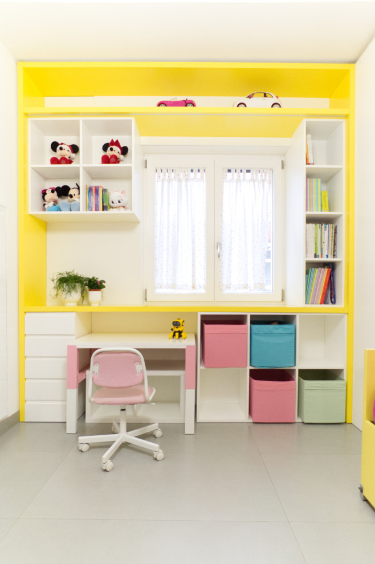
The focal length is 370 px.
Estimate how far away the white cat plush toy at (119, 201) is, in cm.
304.5
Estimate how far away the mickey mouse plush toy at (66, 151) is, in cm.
304.9
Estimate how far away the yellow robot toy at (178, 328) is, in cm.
287.5
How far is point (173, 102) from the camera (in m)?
2.92
